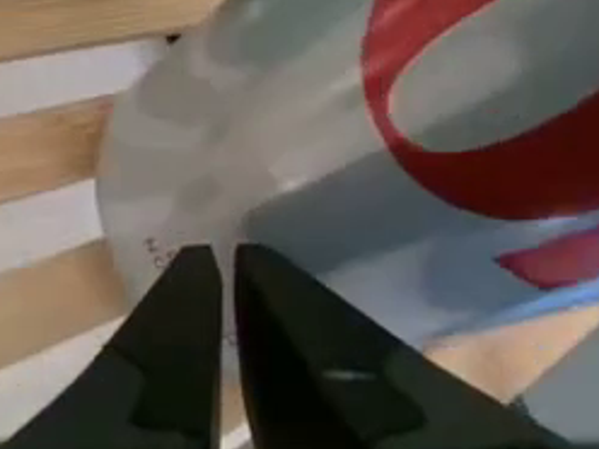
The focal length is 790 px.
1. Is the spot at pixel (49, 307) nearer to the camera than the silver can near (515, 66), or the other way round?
the silver can near (515, 66)
